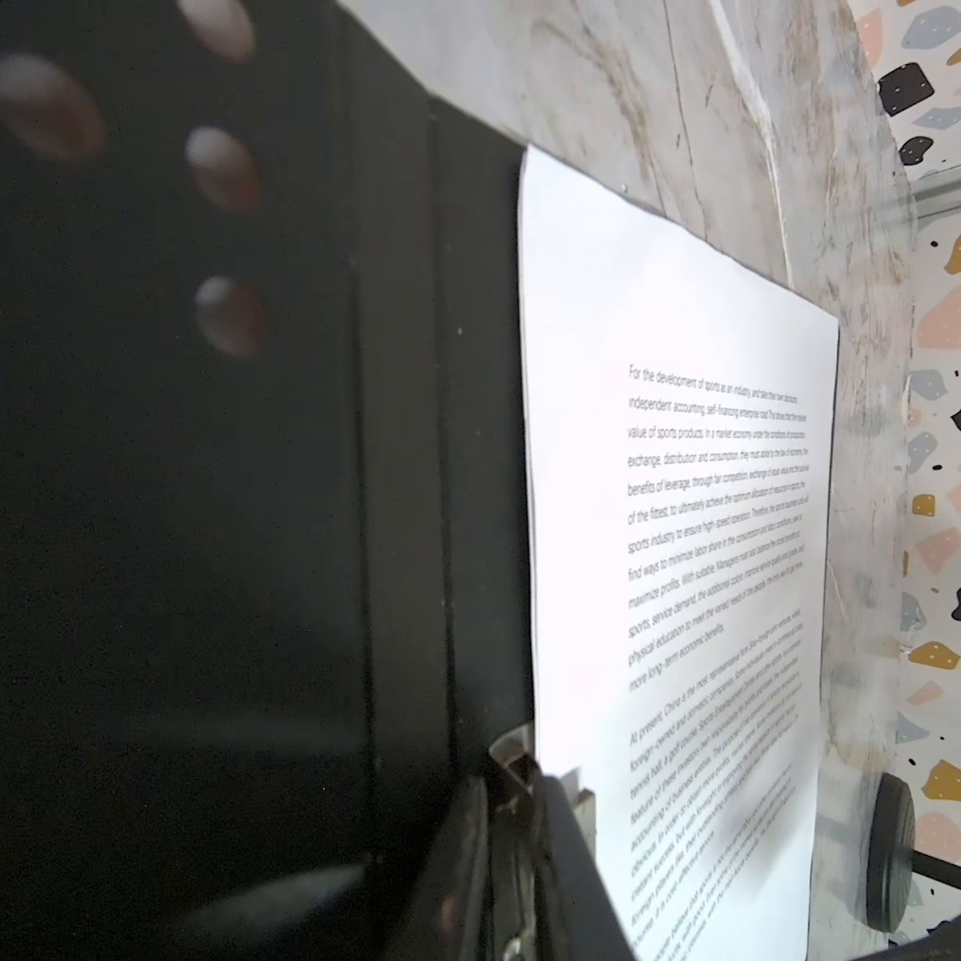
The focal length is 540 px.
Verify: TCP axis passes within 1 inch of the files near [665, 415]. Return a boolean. false
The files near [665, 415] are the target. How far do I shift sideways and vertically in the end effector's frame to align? right by 1.7 inches; up by 1.7 inches
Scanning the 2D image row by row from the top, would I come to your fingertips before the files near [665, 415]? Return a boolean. false
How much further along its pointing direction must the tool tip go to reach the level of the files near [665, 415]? 3.0 inches
